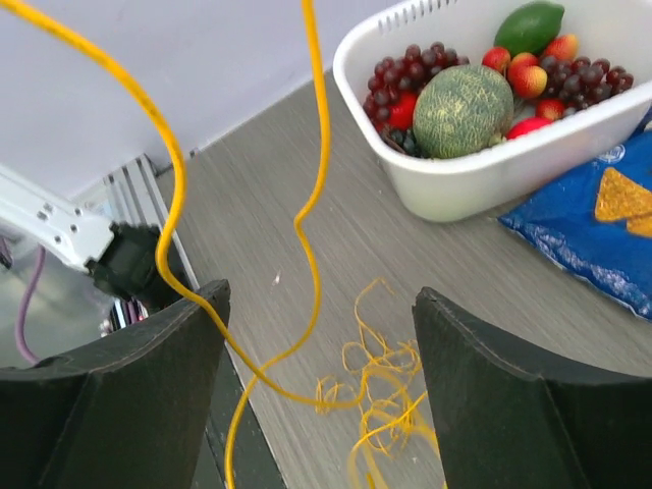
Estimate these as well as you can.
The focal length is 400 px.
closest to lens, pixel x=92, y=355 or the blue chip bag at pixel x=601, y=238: pixel x=92, y=355
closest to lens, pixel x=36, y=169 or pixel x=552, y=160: pixel x=552, y=160
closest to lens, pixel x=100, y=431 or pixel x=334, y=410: pixel x=100, y=431
